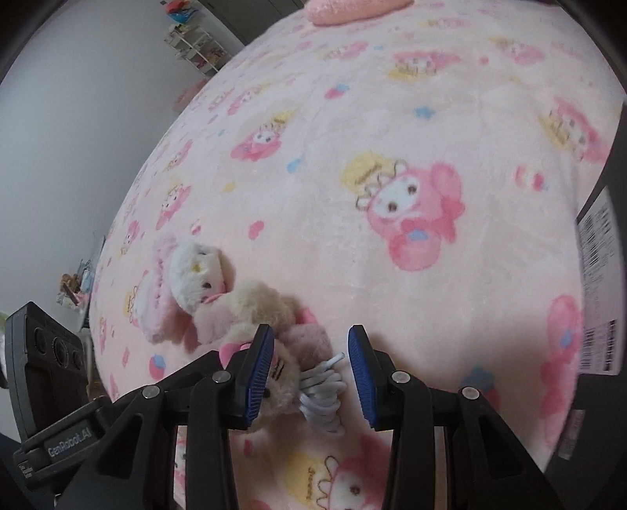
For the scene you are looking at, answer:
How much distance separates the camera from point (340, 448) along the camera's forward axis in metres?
0.113

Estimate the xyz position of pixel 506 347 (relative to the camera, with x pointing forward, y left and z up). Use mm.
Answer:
(91, -103, -42)

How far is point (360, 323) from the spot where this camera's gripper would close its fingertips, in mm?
29

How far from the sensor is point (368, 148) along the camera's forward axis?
179mm

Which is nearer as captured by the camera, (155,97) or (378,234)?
(378,234)

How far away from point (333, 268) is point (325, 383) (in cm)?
7.3

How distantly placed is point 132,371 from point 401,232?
35.8cm

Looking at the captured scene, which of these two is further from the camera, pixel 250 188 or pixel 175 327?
pixel 250 188

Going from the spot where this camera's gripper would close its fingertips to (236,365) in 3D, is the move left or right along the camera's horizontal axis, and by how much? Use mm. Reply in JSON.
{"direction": "left", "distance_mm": 31}

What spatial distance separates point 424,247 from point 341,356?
0.081m

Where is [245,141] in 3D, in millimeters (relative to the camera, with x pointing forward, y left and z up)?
(286, 87, 172)

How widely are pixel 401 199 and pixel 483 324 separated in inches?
3.77

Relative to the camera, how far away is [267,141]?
26.0 centimetres

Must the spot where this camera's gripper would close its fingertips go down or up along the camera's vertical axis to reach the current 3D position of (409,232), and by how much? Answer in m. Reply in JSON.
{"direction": "up", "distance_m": 0.059}

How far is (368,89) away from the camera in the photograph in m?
0.206

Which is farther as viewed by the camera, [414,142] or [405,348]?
[414,142]

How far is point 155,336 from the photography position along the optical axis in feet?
0.563

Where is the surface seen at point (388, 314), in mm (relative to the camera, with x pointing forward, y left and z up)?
(131, -44, -26)

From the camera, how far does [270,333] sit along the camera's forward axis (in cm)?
11.3

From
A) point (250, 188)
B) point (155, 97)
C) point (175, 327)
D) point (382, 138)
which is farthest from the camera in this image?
point (155, 97)

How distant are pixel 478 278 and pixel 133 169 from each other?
2098mm

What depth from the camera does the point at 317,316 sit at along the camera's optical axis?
0.152 meters

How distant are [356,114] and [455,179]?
0.125 metres

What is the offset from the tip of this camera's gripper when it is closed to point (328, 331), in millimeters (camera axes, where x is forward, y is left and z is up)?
(15, -10, -2)

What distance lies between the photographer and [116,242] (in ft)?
1.497

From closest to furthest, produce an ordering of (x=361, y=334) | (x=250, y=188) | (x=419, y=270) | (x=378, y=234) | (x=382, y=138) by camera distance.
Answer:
(x=361, y=334)
(x=419, y=270)
(x=378, y=234)
(x=382, y=138)
(x=250, y=188)

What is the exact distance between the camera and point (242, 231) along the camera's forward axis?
216 mm
